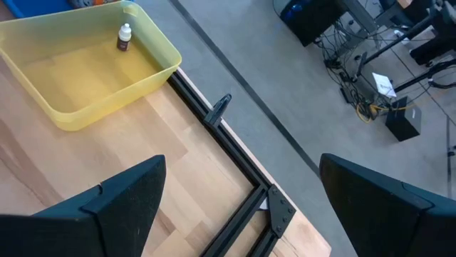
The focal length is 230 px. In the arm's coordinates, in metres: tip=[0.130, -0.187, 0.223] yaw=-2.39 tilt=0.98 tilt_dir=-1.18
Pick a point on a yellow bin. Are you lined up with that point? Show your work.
Yellow bin: at (85, 64)
Spot straight below the gripper: (150, 226)
Gap right in the picture ≈ -0.130 m
Gap up in the picture ≈ 0.211 m
Picture right, in the arm's axes = (cos(yaw), sin(yaw)) = (cos(-2.39), sin(-2.39)) = (-0.731, -0.683)
Picture up, in the arm's axes = (-sin(yaw), cos(yaw)) = (0.683, -0.731)
Move = gap right × picture right + gap up × picture up = -0.130 × (-0.731, -0.683) + 0.211 × (0.683, -0.731) = (0.239, -0.065) m
Goal = tip + move = (0.130, -0.187) + (0.239, -0.065) = (0.369, -0.252) m
Distance to move = √(0.239² + (-0.065)²) = 0.248 m
Lined up (within 0.02 m)? 0.248 ≥ 0.02, so no
